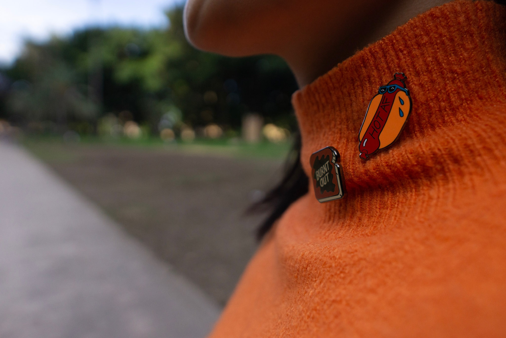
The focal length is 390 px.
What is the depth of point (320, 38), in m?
0.161
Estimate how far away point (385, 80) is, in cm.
15.4
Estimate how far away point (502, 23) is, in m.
0.152
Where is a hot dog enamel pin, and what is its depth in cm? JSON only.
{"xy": [384, 116], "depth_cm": 15.3}
